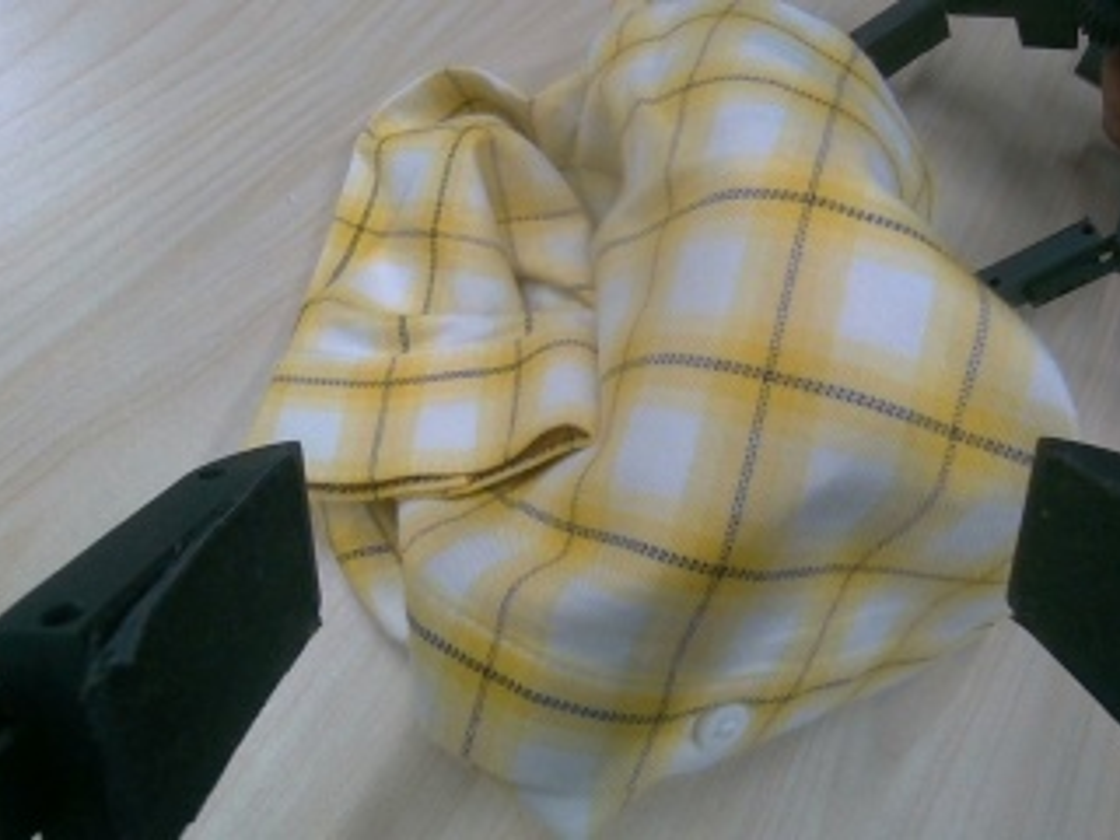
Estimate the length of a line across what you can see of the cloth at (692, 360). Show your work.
Physical size: about 13.3 cm
Edges: (345, 572), (928, 218)
Size in pixels = sqrt((928 - 345)^2 + (572 - 218)^2) = 682 px
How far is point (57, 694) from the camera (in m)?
0.06
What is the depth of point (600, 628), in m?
0.12
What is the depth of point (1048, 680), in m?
0.20
